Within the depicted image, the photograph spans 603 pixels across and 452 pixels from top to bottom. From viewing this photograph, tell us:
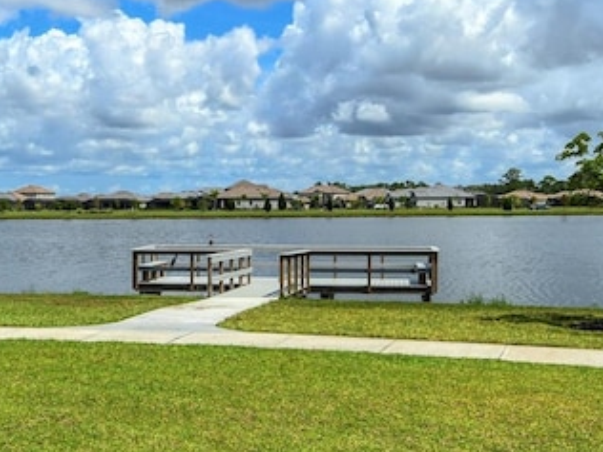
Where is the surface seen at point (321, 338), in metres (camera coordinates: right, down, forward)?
(0.30, 1.72, 14.11)

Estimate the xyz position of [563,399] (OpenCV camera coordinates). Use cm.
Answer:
(269, 179, 973)

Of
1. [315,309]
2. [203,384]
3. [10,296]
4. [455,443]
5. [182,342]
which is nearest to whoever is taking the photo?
[455,443]

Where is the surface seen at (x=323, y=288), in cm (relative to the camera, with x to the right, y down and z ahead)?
(56, 165, 2409)

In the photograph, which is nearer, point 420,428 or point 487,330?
point 420,428

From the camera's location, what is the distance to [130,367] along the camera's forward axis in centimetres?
1125

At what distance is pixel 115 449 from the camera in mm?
7430

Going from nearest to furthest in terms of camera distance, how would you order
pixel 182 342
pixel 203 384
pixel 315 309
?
pixel 203 384 < pixel 182 342 < pixel 315 309

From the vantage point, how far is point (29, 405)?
8995mm

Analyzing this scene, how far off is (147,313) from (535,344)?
7362 millimetres

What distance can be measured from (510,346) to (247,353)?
4.02 metres

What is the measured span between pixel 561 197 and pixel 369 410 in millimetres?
10064

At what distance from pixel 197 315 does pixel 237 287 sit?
7112 mm

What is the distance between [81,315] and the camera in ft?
56.1

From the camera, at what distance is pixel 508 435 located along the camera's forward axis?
8.16 meters

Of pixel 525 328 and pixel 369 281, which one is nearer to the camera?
pixel 525 328

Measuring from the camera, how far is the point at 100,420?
8.40m

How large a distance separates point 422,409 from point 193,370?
3.09m

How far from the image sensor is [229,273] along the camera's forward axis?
969 inches

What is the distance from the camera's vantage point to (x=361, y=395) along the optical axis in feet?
31.8

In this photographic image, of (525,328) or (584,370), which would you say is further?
(525,328)

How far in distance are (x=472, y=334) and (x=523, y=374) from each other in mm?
3571

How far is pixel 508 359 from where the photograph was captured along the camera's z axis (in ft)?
40.5
